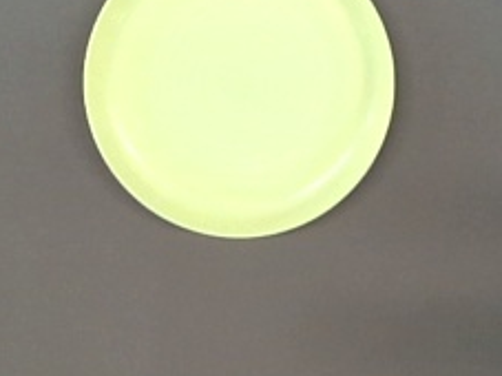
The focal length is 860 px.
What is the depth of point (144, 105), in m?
0.531
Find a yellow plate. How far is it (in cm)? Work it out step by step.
Position in the image: (237, 67)
Edges: (85, 84), (392, 84)
Apparent span = 392 - 85 = 307 px
True span ≈ 18.6 cm
Depth = focal length * true span / apparent span = 860 * 18.6 / 307 = 52.1 cm
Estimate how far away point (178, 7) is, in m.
0.516
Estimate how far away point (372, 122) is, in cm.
51.9
